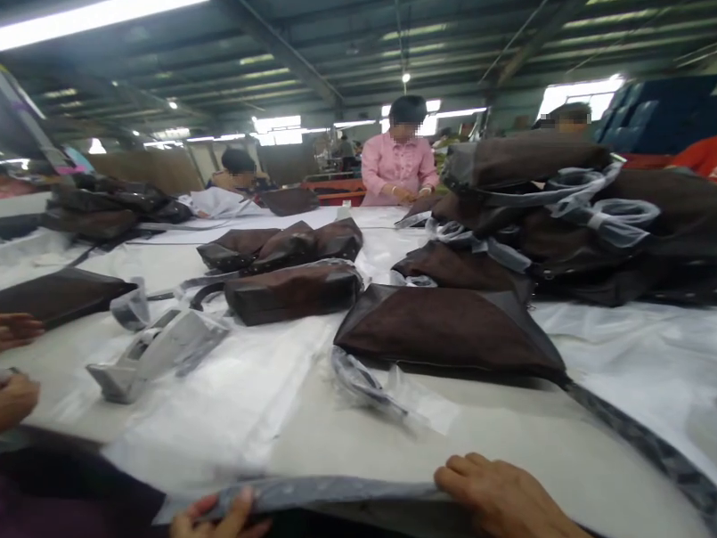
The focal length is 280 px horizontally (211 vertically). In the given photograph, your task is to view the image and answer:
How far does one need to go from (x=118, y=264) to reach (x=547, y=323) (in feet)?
4.50

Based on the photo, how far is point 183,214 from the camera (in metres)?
1.52

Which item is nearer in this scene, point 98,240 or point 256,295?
point 256,295

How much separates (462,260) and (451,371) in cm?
37.4

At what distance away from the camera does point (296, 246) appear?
2.643 feet

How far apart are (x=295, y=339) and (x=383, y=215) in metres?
1.16

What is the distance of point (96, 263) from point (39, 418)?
87.0 cm

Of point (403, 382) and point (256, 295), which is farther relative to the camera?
point (256, 295)

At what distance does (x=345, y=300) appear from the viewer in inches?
25.04

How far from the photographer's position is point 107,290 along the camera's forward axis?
0.72 meters

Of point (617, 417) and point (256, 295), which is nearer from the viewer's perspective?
point (617, 417)

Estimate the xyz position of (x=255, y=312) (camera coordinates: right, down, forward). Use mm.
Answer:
(-230, 128, 592)

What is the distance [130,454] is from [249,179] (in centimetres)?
170.7

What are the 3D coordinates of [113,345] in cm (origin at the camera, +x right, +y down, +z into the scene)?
(-56.4, 23.3, 57.4)

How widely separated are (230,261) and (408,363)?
647mm

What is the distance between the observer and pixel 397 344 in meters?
0.47

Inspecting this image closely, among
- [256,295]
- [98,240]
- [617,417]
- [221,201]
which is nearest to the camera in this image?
[617,417]

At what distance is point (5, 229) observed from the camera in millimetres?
1078

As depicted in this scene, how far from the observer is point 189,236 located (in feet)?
4.29

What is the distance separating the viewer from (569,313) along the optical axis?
24.58 inches

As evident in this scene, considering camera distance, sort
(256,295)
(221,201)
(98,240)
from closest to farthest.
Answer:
(256,295) → (98,240) → (221,201)

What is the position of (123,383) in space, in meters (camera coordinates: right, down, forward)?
(-0.396, 0.255, 0.418)

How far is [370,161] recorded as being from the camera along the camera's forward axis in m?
1.55
